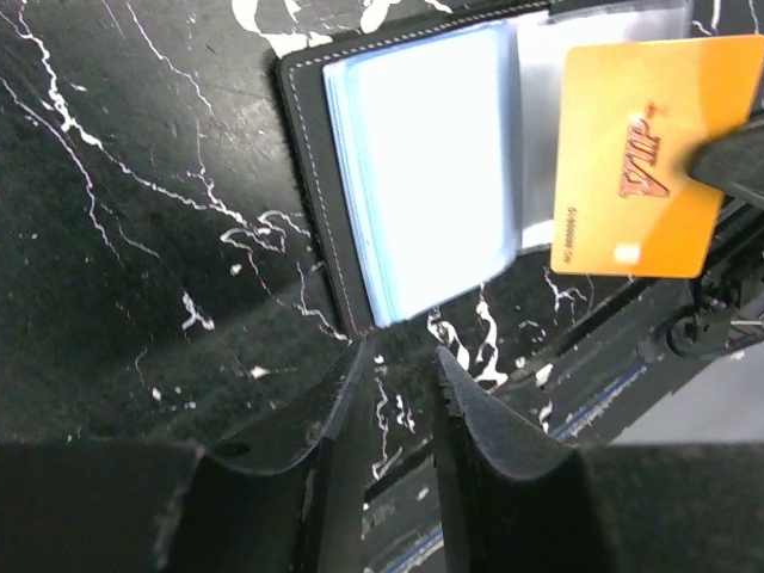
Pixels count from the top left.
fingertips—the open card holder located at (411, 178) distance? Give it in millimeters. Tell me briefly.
Around 62mm to the open card holder located at (411, 178).
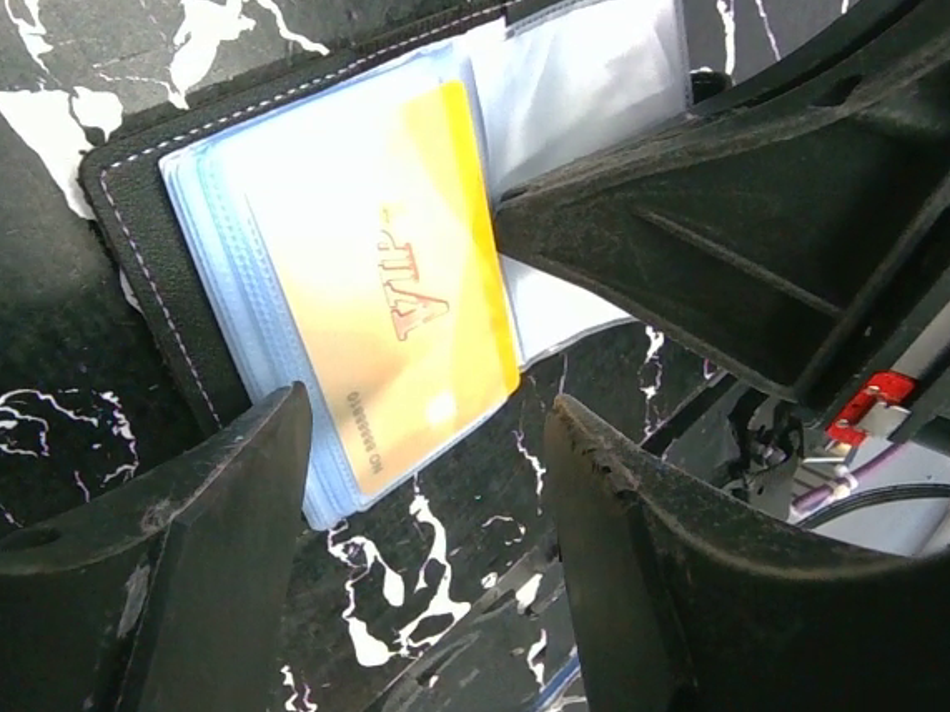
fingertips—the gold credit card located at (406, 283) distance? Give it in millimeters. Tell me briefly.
Around 30mm to the gold credit card located at (406, 283).
